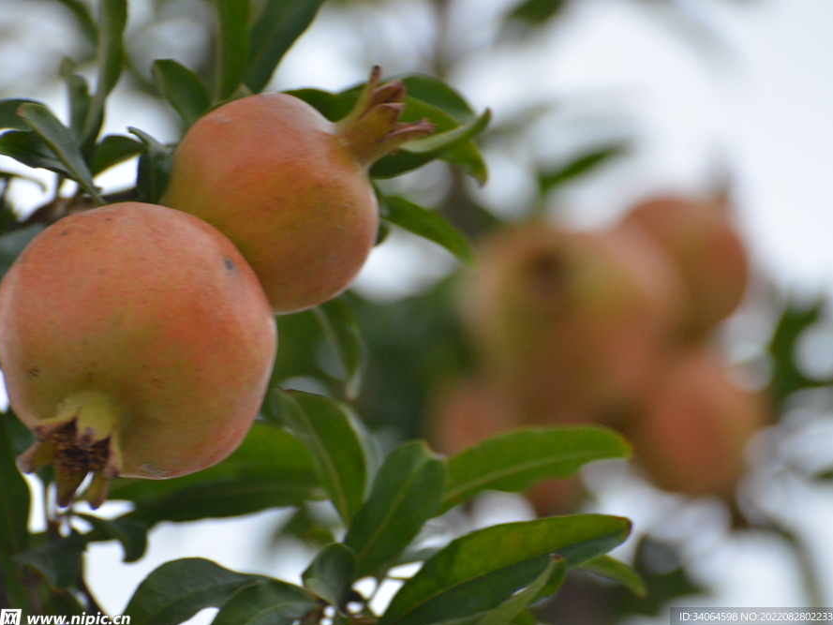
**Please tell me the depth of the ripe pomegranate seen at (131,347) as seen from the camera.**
0.361 m

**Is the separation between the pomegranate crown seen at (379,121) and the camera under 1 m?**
yes

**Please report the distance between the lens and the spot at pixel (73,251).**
0.368 m

